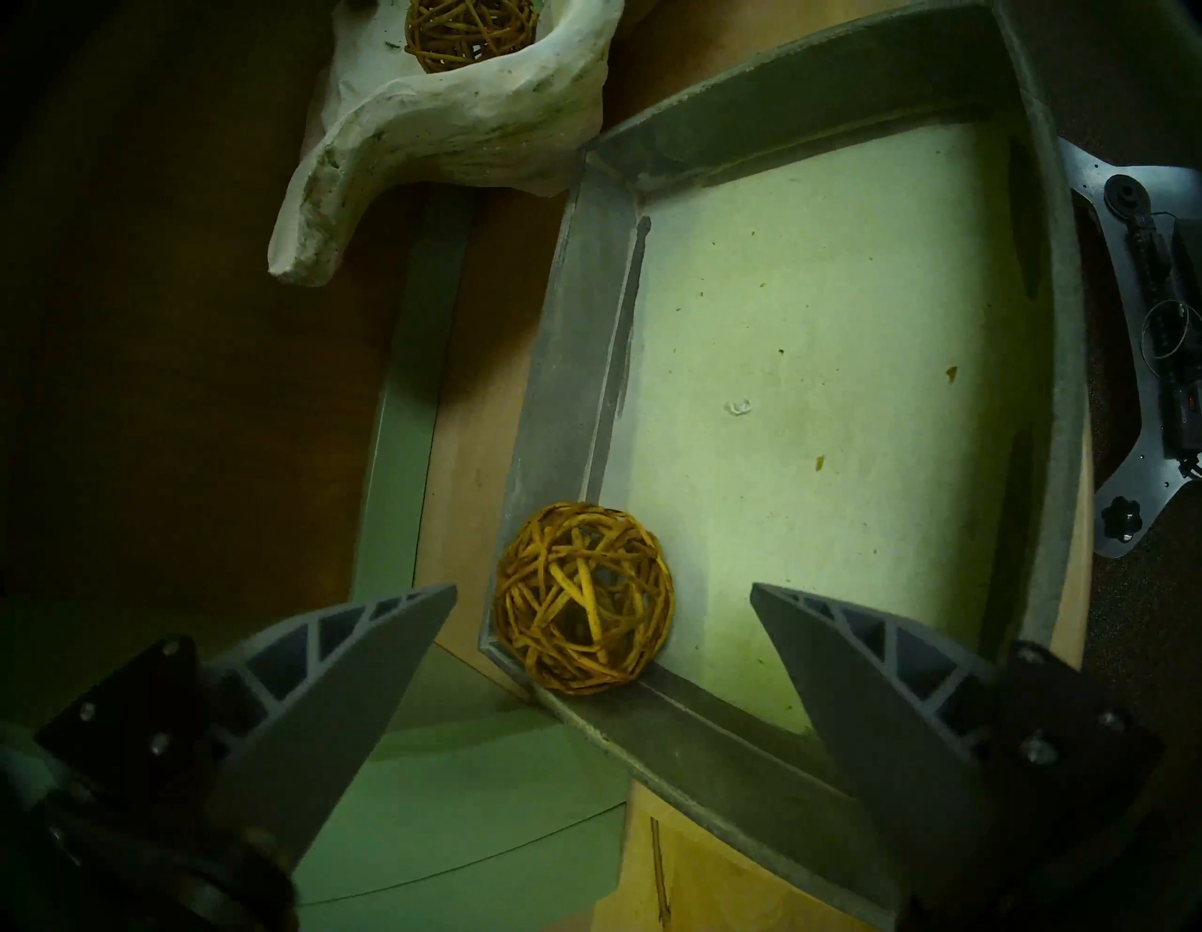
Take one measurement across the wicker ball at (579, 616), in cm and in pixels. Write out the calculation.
Actual size ~ 7.3 cm
Edge pixels: (562, 691), (604, 508)
Apparent size = sqrt((604 - 562)**2 + (691 - 508)**2) = 188 px
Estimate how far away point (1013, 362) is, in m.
0.12
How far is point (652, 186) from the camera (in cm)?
24.6
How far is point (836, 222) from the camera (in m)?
0.17
